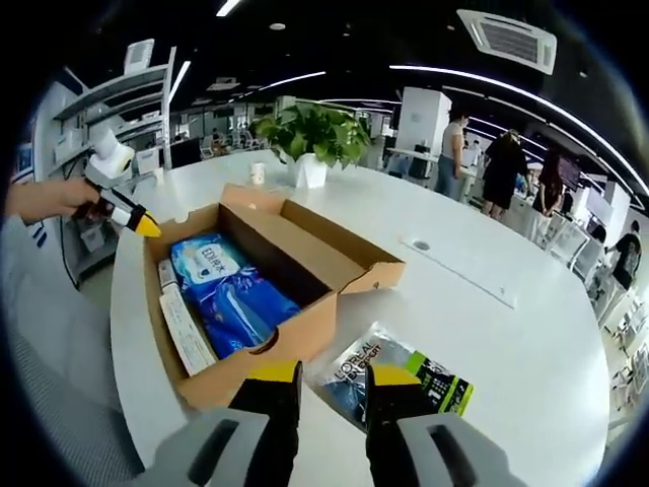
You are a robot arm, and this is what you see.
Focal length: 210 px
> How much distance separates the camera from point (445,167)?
Roughly 86.3 in.
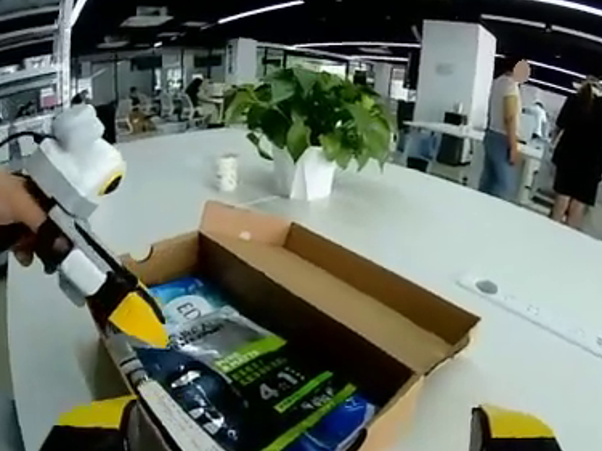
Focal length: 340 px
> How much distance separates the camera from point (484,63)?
Roughly 187.3 in.
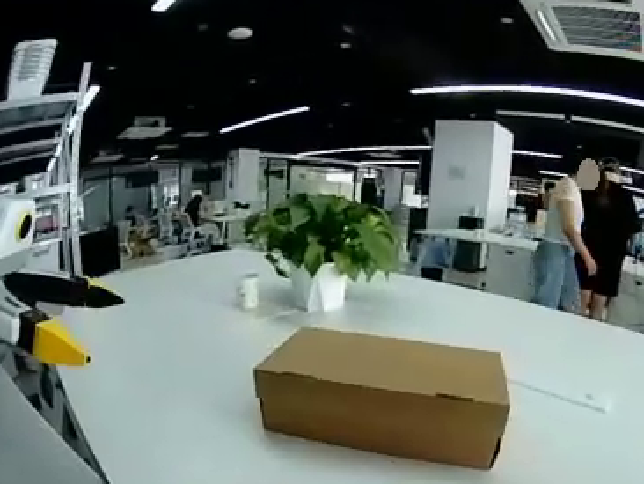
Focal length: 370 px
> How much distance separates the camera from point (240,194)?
Roughly 256.3 in.
